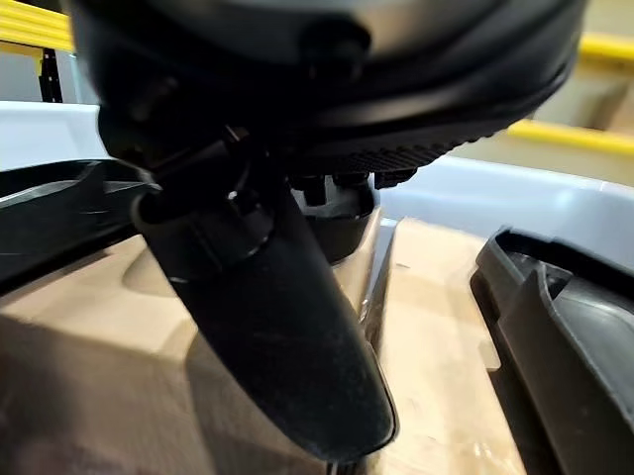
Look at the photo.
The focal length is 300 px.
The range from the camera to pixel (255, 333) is 0.06 m.
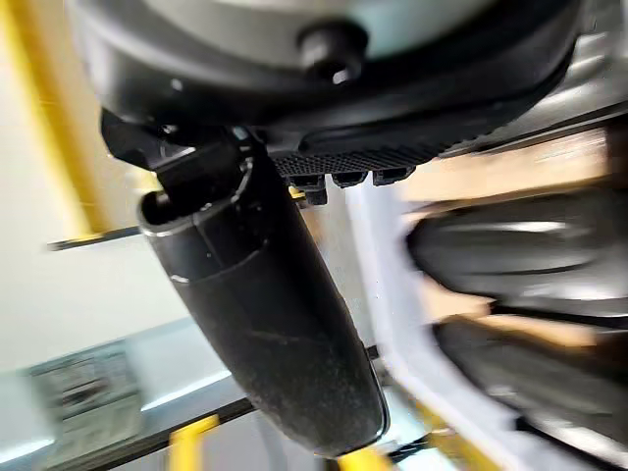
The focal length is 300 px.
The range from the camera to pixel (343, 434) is 0.08 m.
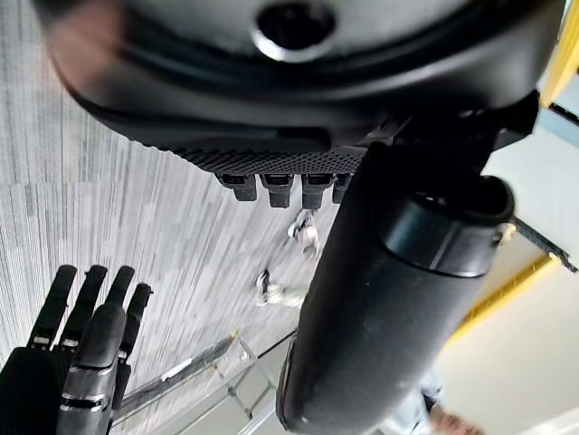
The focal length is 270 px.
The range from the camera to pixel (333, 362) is 0.06 m.
